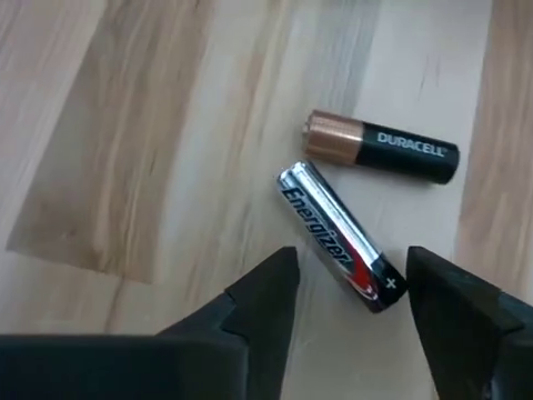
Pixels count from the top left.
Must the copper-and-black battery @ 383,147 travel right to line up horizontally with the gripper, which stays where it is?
no
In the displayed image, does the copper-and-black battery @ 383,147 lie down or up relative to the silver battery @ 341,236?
up
